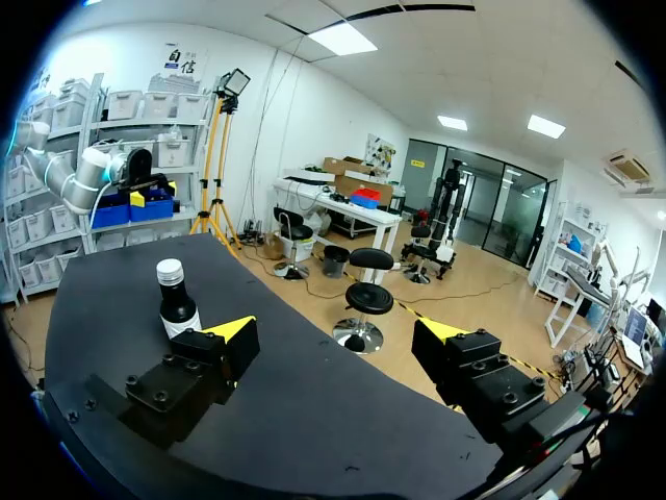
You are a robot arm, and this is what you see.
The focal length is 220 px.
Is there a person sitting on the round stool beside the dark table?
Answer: No, the stool is empty.
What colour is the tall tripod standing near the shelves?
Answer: Yellow
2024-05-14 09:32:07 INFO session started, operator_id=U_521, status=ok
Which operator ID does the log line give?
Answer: The operator ID is U_521.
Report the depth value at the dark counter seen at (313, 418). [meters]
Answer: Along the camera's viewing axis, the dark counter seen at (313, 418) is 0.26 meters out.
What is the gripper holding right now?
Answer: The gripper isn't holding anything; its jaws are open and empty.
